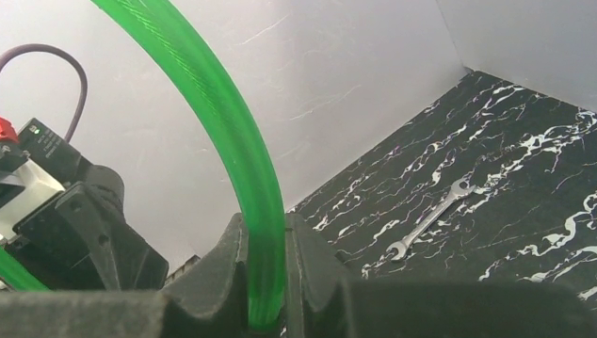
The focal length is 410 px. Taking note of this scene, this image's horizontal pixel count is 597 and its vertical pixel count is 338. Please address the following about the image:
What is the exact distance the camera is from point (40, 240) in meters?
0.29

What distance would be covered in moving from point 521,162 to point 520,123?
8.9cm

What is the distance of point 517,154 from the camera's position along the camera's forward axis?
66.5 cm

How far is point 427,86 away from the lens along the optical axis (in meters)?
0.91

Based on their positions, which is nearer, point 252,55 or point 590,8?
point 590,8

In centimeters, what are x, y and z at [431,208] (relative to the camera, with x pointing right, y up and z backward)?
(21.7, -6.5, -68.1)

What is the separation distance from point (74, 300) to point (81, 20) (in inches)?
29.37

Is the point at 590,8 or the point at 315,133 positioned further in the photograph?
the point at 315,133

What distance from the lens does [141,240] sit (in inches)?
12.72

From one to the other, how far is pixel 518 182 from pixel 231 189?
0.54 m

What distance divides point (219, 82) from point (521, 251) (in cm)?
56.8

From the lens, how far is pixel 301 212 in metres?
0.85

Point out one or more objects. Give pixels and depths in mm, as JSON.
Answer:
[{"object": "spanner", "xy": [432, 216], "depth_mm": 670}]

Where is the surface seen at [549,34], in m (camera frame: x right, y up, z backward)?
(0.376, 0.202, -0.628)

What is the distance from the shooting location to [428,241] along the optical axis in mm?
641

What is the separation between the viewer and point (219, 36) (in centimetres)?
73.0

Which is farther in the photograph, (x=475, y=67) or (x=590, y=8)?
(x=475, y=67)

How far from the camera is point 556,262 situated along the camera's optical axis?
1.717 feet
